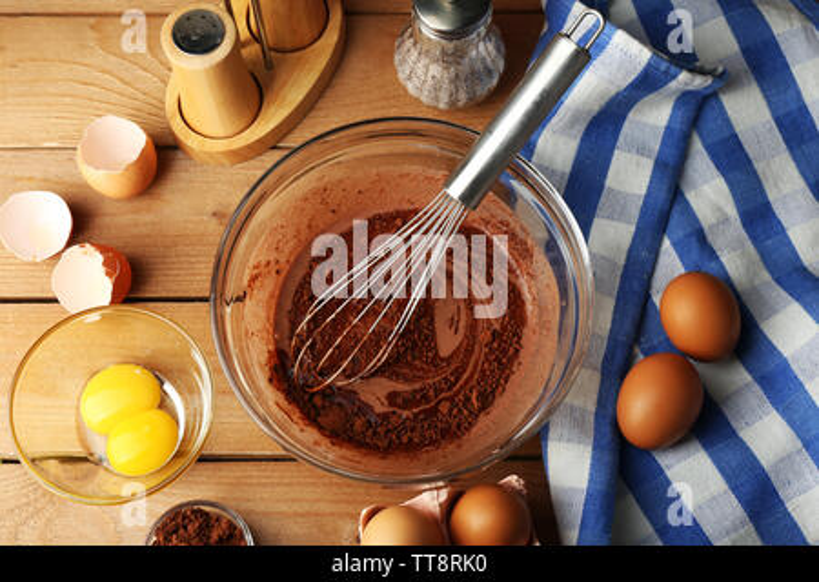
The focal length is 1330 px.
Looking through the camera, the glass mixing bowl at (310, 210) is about 773 millimeters away.
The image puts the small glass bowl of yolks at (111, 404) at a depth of 743 millimeters.
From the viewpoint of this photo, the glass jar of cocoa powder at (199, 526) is 738 millimeters away.
